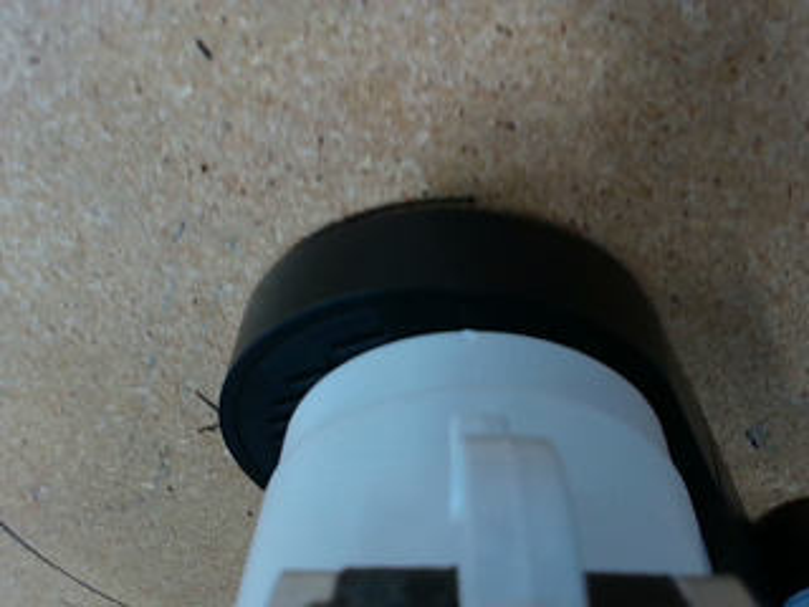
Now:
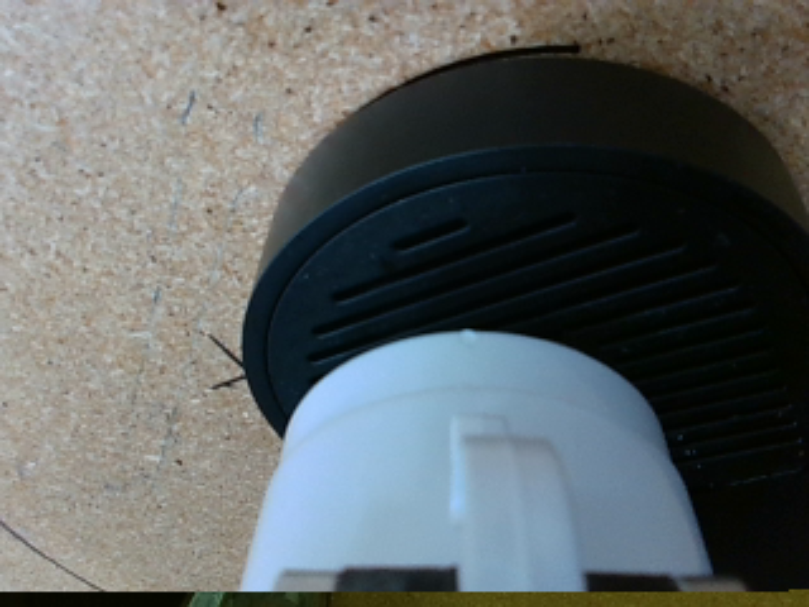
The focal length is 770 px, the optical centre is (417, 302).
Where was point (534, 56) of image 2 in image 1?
[442, 206]
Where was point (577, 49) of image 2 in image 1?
[473, 200]
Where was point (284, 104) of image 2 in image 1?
[254, 231]
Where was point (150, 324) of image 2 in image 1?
[147, 383]
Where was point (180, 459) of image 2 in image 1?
[171, 486]
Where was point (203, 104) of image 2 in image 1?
[191, 230]
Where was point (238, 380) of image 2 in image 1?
[220, 426]
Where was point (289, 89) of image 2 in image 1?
[257, 221]
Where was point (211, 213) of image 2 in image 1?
[197, 303]
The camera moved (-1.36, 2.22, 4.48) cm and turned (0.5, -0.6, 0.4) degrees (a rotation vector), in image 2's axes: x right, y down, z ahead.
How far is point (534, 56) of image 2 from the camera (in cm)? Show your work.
In image 1: (442, 206)
Lens distortion: small
With the camera's turn undone = (442, 206) rotated by (-0.5, 0.6, -0.4) degrees = (449, 213)
Disparity in y = 213 - 56 = 157 px
Pixels from centre = 213 - 302 = -89 px
Depth = (focal length · move down - pixels from centre · move ahead) / disparity = (770 · 2.22 - (-89) · 4.48) / 157 = (1709.4 - (-398.72)) / 157 = 2108.12 / 157 = 13.4 cm
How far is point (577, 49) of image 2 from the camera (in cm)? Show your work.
In image 1: (473, 200)
Lens distortion: small
With the camera's turn undone = (473, 200) rotated by (-0.5, 0.6, -0.4) degrees = (480, 206)
Disparity in y = 206 - 49 = 157 px
Pixels from centre = 206 - 302 = -96 px
Depth = (focal length · move down - pixels from centre · move ahead) / disparity = (770 · 2.22 - (-96) · 4.48) / 157 = (1709.4 - (-430.08)) / 157 = 2139.48 / 157 = 13.6 cm
